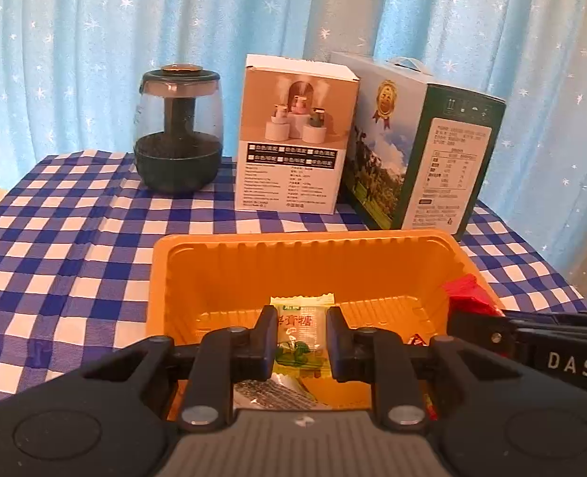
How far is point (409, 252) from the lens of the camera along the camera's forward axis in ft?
1.055

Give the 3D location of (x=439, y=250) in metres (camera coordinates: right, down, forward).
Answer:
(0.141, 0.012, 0.322)

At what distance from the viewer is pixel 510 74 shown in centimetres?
60.8

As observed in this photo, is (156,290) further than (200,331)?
No

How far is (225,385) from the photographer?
72mm

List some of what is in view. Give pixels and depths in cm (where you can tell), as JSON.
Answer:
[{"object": "taller green carton", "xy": [422, 142], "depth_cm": 34.6}, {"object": "dark glass humidifier", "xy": [179, 128]}, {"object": "orange plastic tray", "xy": [304, 256], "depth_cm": 29.4}, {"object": "pale yellow-green candy packet", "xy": [301, 336], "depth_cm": 14.8}, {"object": "red packet", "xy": [469, 296], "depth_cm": 17.5}, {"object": "white product box", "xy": [297, 133], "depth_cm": 40.5}]

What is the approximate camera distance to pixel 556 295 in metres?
0.372

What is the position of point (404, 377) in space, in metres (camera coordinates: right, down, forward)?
(0.025, 0.032, 0.074)

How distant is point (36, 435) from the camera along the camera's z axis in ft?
0.147

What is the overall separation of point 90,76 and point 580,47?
112.9cm

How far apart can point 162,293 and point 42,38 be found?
2.616 ft

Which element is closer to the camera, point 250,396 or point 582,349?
point 582,349

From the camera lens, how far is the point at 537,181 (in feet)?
2.318

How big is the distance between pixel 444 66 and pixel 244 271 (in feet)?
1.852

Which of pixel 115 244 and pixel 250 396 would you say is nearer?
pixel 250 396

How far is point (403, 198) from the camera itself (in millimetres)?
384

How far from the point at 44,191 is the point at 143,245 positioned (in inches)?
8.80

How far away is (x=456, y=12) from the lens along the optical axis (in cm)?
50.8
